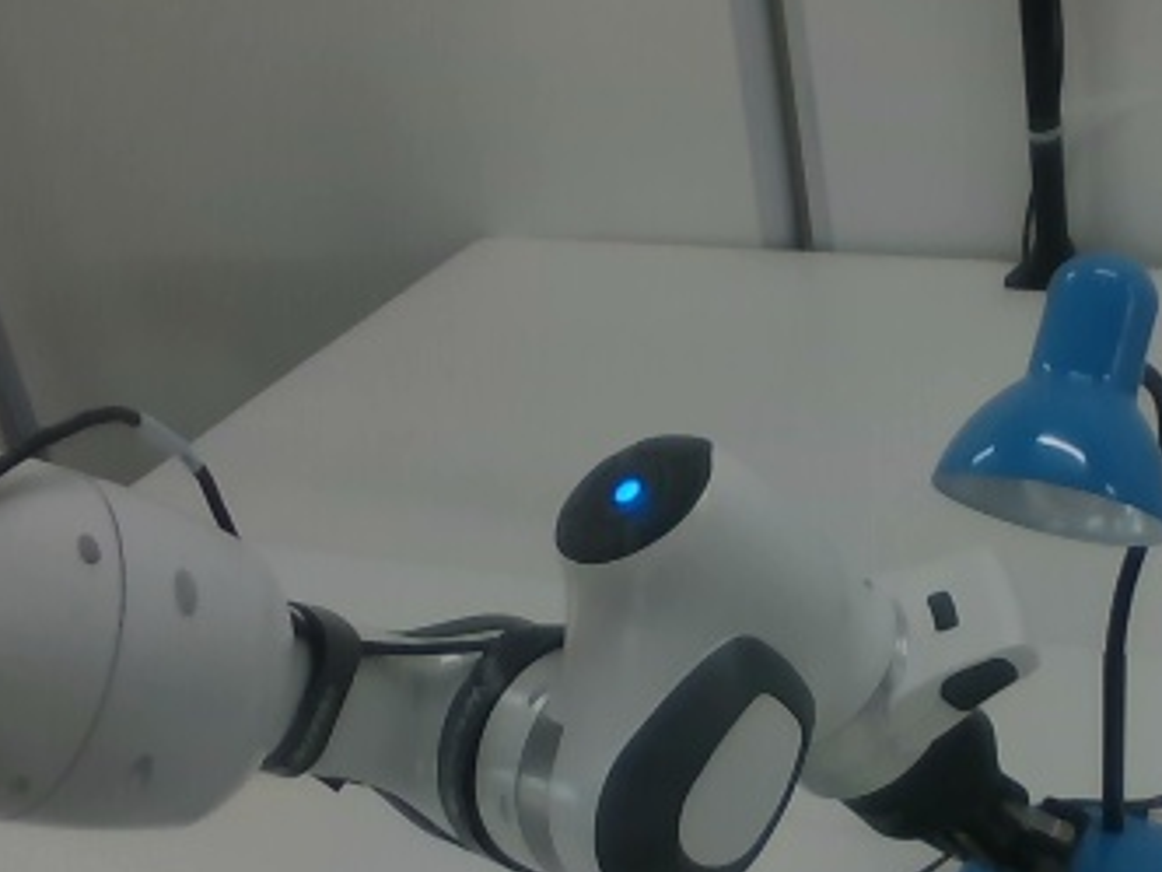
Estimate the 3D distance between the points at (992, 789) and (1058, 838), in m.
0.040
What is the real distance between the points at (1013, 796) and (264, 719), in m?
0.398
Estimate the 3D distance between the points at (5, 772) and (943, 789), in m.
0.426
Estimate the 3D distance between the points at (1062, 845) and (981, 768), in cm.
5.4
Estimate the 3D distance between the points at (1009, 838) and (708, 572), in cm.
24.3
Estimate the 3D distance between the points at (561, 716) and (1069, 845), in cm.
26.4
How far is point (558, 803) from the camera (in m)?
0.799
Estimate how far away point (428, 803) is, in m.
0.860
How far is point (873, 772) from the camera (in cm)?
89.2
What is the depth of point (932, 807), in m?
0.928
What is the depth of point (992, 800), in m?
0.944
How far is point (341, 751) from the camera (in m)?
0.823
